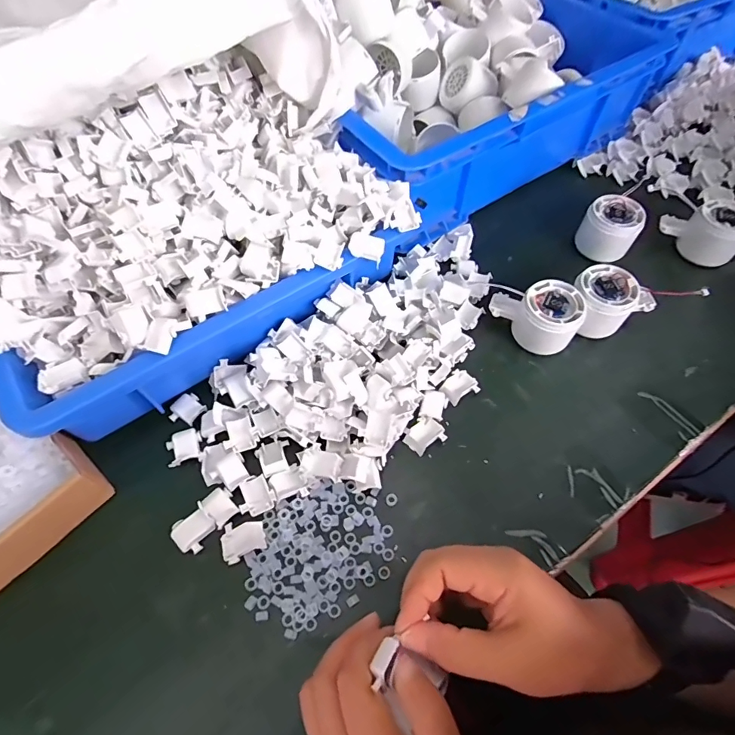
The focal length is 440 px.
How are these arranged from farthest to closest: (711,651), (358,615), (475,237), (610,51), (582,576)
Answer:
1. (582,576)
2. (610,51)
3. (475,237)
4. (358,615)
5. (711,651)

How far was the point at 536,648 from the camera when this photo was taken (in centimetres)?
24.3

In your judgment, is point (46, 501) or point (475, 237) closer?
point (46, 501)

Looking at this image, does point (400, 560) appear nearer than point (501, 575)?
No

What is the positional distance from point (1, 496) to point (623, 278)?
56.5 cm

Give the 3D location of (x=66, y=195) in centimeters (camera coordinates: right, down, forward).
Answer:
(-24.9, -14.3, 36.3)

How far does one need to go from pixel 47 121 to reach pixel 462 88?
44.2 centimetres

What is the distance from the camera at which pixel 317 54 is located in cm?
36.5

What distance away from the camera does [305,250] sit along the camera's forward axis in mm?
377

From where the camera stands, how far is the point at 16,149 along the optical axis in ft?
1.086

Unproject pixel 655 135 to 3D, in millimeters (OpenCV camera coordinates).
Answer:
(399, -322, 607)

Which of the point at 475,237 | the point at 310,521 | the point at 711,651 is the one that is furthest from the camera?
the point at 475,237

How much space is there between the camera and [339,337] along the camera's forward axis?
41.3cm

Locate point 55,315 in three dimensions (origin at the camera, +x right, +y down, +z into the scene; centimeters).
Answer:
(-26.2, -4.3, 36.9)

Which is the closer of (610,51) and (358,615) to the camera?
(358,615)

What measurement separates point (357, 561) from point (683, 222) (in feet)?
1.677

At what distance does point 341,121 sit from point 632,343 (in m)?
0.372

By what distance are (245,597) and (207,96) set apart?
429 millimetres

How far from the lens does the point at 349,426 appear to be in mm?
377

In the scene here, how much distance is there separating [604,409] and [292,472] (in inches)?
11.65

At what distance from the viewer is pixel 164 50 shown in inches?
11.08

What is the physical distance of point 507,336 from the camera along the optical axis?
44.8 centimetres

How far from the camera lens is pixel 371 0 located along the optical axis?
0.458 meters
